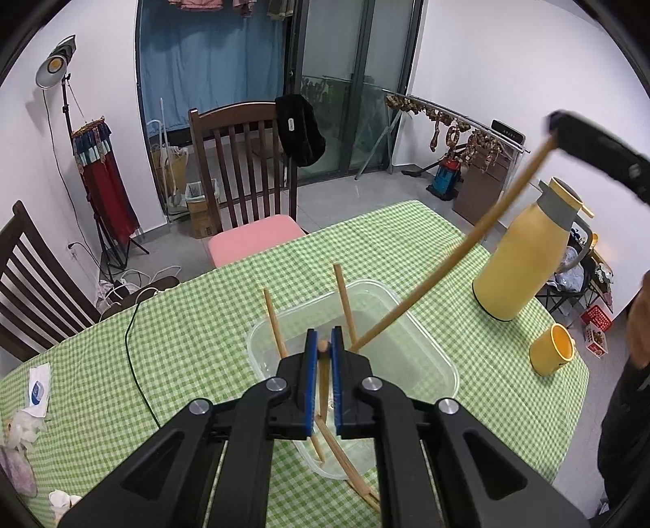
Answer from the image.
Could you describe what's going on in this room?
A black gripper reaches over a table with a checked cloth, where several wooden sticks rest in and around a clear plastic container. A jug and a cup stand towards the right, and wooden chairs are placed around the table. Behind them are glass doors, a blue curtain and a rail hung with strings of items, while part of a person shows at the right edge.
Find the distance between point (464, 228) and the camera. Reply in plain English.
Roughly 6.7 feet from the viewpoint.
Quick check: how far is the yellow thermos jug at pixel (524, 260) from point (359, 195)? Reply in plain English.
That's roughly 6.4 feet.
How much more remote from the camera is point (341, 150) than point (279, 383)? Reply in plain English.
Point (341, 150) is farther by 6.9 feet.
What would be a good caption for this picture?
A robot gripper works among wooden sticks above a green checked tablecloth.
How far away does the yellow thermos jug at pixel (524, 260) sit from the point where this was shot? Reply in plain English.
Estimated at 1.2 feet.
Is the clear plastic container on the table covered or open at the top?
Open at the top
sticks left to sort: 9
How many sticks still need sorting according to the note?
There are 9 sticks left to sort.
